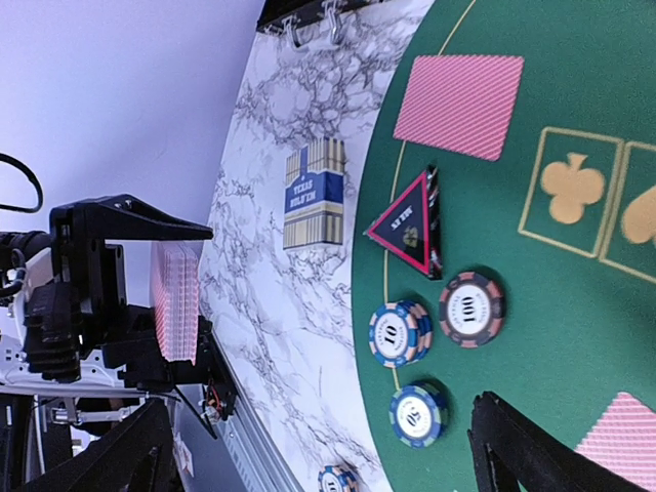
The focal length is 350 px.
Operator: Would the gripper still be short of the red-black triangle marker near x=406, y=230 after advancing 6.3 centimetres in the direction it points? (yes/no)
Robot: Yes
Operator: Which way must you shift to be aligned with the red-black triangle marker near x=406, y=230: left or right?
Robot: Right
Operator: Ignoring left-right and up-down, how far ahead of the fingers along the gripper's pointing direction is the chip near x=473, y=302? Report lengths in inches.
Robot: About 3.1 inches
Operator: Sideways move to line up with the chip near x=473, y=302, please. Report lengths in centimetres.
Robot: Right: 7.9 centimetres
